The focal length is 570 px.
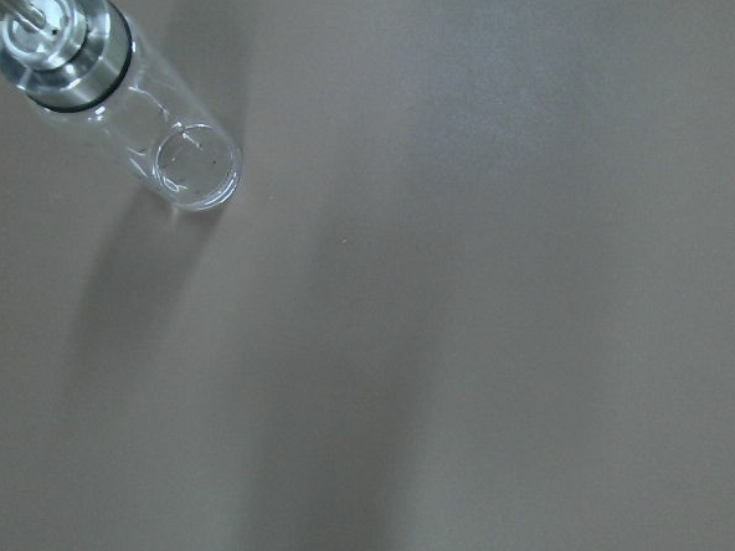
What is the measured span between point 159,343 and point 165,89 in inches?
6.82

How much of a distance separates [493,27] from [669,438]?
0.942 feet

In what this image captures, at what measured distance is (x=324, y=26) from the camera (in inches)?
15.62

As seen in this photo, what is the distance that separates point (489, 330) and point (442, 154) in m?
0.120

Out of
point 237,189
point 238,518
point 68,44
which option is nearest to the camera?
point 68,44

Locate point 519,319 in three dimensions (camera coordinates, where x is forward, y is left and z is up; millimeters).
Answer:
(366, -96, -28)

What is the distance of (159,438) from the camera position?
369 mm

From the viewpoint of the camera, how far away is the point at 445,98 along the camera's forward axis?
386 mm

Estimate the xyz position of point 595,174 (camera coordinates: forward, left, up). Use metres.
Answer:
(0.374, -0.147, 0.065)

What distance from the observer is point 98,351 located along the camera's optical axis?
0.379 meters

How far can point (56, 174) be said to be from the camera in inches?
15.59

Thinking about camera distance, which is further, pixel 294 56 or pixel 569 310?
pixel 294 56

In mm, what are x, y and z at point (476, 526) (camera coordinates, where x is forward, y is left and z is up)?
(352, -67, -154)

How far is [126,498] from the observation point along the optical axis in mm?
366

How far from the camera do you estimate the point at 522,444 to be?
14.03 inches

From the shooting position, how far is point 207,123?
13.41 inches

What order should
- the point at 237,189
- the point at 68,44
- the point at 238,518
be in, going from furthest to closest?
the point at 237,189 → the point at 238,518 → the point at 68,44

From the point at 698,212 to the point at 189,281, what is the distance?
1.088 ft

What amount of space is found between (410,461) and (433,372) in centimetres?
5.7

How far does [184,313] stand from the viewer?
1.242ft

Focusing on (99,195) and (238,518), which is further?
(99,195)

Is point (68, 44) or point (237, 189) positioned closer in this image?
point (68, 44)

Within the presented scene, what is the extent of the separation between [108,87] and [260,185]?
0.154 m
